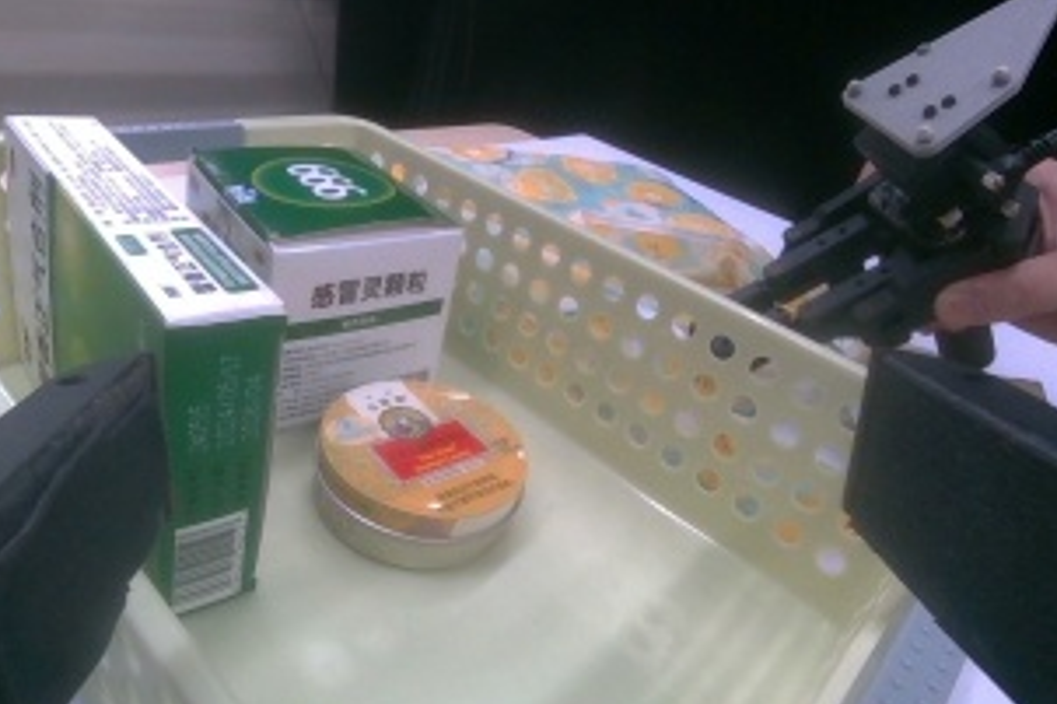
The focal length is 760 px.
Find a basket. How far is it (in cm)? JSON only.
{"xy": [677, 614], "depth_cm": 24.1}
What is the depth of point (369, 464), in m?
0.24
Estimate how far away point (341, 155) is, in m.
0.31
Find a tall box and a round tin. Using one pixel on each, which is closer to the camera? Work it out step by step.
Tall box: pixel (131, 285), depth ≈ 17.3 cm
Round tin: pixel (421, 481), depth ≈ 23.7 cm
Compare the depths: 17.3 < 23.7
Closer to the camera: tall box
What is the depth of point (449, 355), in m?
0.34
